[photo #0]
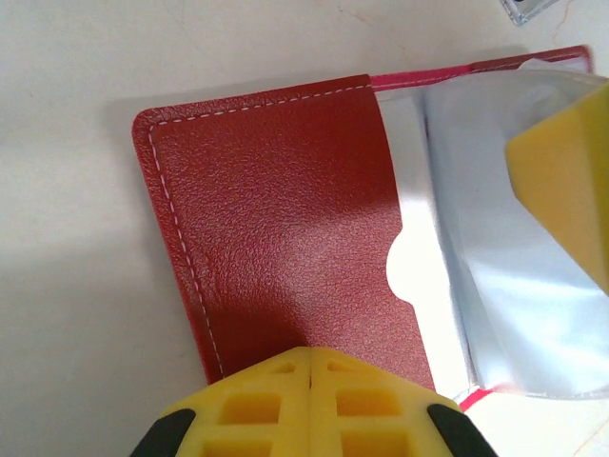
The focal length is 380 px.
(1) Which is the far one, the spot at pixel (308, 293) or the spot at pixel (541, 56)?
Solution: the spot at pixel (541, 56)
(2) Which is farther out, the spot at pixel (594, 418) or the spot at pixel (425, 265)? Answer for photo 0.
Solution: the spot at pixel (594, 418)
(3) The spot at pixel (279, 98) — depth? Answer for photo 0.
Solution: 3.6 in
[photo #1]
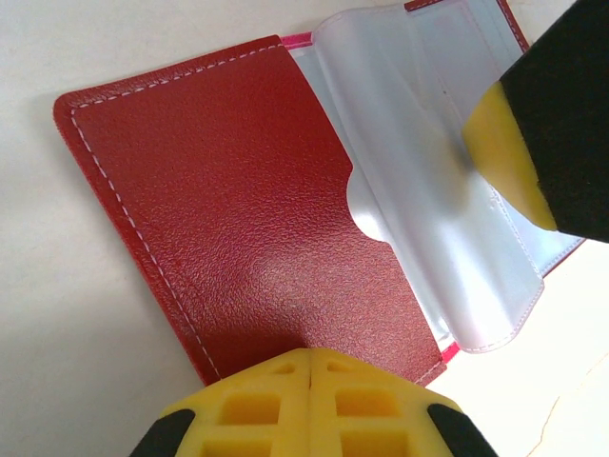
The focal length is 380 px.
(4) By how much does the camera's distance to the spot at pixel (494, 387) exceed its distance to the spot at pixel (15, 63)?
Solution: 1.4 in
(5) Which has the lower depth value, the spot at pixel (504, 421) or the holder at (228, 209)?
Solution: the holder at (228, 209)
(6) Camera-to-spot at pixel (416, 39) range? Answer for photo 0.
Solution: 5.0 in
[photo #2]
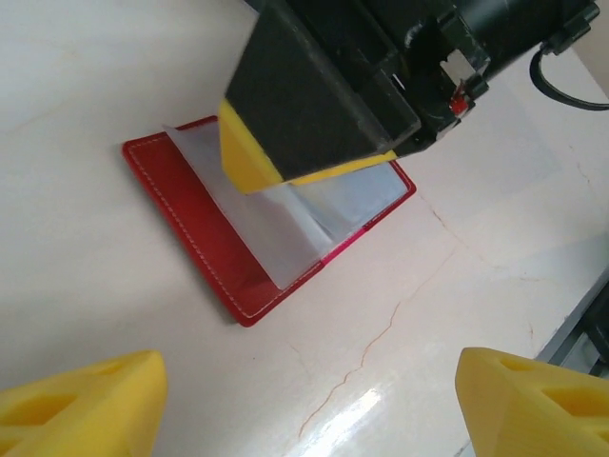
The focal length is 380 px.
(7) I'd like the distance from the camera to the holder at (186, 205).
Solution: 7.3 in
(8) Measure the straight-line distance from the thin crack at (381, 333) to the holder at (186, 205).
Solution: 5.0 in
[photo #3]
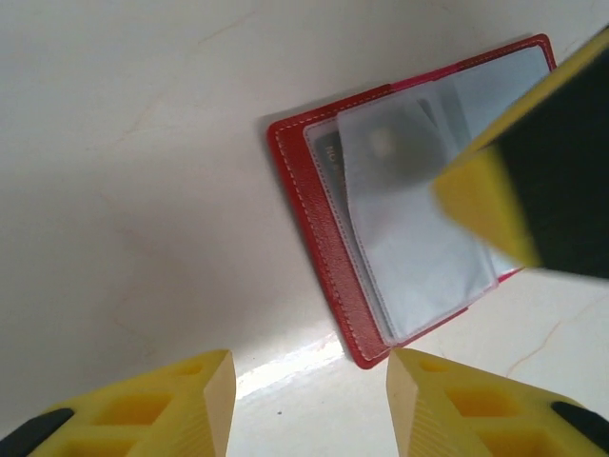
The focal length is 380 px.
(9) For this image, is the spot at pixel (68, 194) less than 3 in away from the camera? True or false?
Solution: false
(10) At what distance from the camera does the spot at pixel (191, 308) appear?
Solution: 5.3 in
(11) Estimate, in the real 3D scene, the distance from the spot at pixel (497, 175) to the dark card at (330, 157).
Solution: 2.8 in
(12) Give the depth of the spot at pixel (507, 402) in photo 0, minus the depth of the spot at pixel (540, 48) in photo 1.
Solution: 2.3 in
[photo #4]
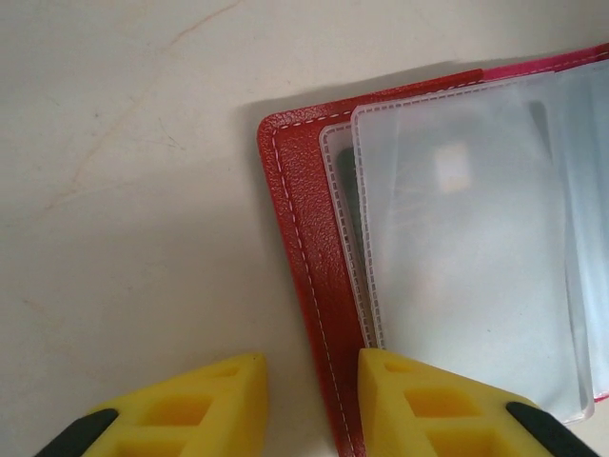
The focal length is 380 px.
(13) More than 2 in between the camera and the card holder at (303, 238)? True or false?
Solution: true
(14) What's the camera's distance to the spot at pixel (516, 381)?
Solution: 4.1 in
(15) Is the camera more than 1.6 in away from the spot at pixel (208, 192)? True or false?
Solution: true
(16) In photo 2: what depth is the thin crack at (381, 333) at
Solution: 8.4 in
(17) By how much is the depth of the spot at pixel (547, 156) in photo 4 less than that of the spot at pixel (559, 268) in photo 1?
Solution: 1.4 in
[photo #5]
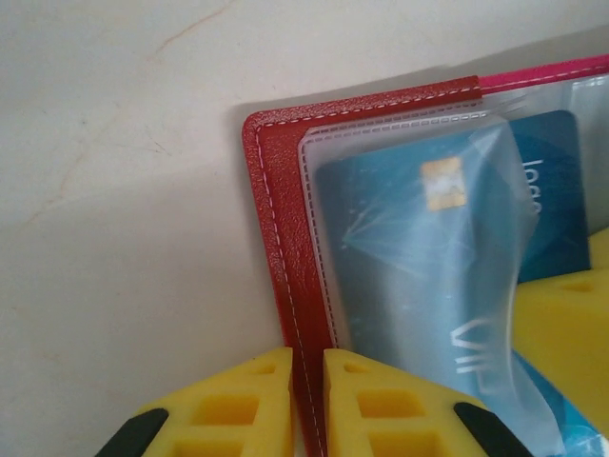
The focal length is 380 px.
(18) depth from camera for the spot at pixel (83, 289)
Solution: 3.2 in
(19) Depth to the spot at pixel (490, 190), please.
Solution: 3.6 in
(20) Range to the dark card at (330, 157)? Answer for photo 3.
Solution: 6.0 in
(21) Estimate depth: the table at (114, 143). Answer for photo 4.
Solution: 3.2 in
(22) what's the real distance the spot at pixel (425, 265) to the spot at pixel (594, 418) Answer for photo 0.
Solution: 4.1 in
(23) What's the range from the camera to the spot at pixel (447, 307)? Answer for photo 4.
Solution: 3.8 in
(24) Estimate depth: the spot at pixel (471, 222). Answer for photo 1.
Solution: 4.4 in
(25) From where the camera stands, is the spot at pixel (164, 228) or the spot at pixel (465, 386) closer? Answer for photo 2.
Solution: the spot at pixel (465, 386)
